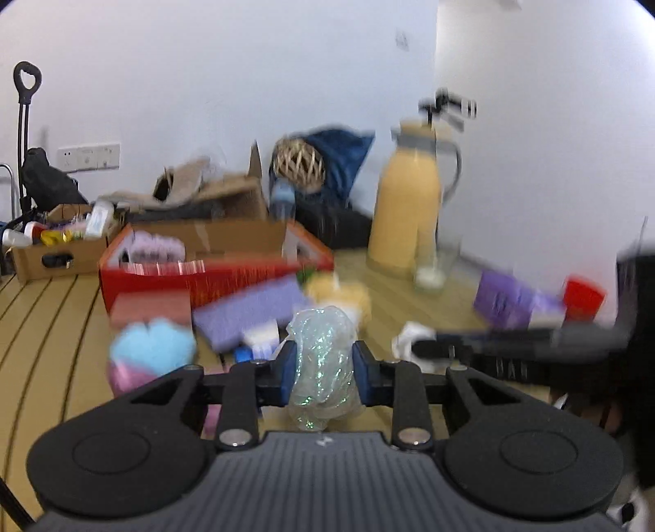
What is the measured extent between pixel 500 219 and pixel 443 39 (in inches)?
44.22

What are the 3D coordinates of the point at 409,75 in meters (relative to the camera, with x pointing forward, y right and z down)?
(1.252, 0.416, -0.989)

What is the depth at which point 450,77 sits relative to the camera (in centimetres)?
132.9

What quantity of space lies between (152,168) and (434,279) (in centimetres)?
98.7

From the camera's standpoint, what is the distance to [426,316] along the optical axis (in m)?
0.462

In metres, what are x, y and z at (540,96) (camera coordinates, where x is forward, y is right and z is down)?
(1.167, 1.191, -0.981)

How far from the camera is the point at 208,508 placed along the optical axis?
38 mm

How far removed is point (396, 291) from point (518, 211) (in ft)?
4.761

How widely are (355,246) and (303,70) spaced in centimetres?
79.0

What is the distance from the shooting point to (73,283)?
1.330 ft

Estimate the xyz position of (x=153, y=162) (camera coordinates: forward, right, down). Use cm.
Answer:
(91.6, -61.7, -39.8)

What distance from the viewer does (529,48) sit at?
3.601ft

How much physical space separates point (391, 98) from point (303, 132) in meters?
0.496

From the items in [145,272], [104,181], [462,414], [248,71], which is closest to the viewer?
[462,414]

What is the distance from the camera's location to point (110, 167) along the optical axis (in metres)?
0.843

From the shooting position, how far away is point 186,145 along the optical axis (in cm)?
95.4

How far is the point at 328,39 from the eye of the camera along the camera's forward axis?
101.7 centimetres

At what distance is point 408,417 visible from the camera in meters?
0.068

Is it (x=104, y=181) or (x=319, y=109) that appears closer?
(x=104, y=181)

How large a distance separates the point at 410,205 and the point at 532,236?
136.7cm

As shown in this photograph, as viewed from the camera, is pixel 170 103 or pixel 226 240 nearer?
pixel 226 240

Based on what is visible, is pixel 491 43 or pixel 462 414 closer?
pixel 462 414

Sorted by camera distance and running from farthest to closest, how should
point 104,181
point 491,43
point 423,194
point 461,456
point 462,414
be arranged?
point 491,43, point 104,181, point 423,194, point 462,414, point 461,456
